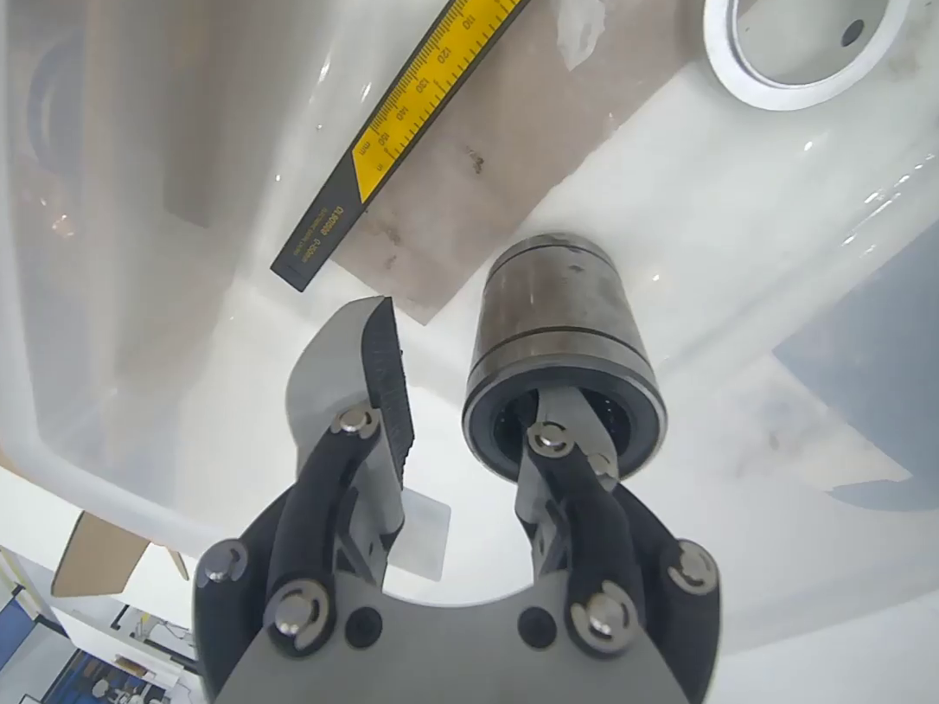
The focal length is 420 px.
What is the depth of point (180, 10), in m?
0.121
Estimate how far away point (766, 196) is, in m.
0.127
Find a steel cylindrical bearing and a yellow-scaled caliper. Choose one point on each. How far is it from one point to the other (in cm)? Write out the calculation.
Steel cylindrical bearing: pixel (554, 311), depth ≈ 11.4 cm
Yellow-scaled caliper: pixel (458, 33), depth ≈ 11.0 cm
Gap in the image plane ≈ 8.0 cm
Depth gap = 11.4 − 11.0 = 0.4 cm
Distance = √(gap in the image plane² + depth gap²) = √(8.0² + 0.4²) = 8.0 cm
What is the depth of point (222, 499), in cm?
30.4
